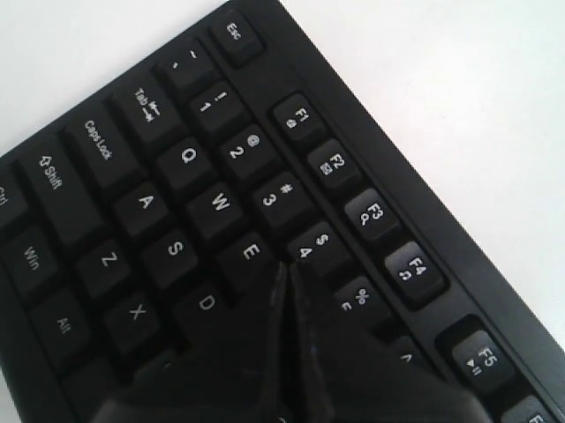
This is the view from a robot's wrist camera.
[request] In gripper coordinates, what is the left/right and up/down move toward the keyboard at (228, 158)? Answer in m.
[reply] Left 0.018m; up 0.036m.
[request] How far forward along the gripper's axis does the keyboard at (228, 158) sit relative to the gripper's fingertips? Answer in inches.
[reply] 1.3in.
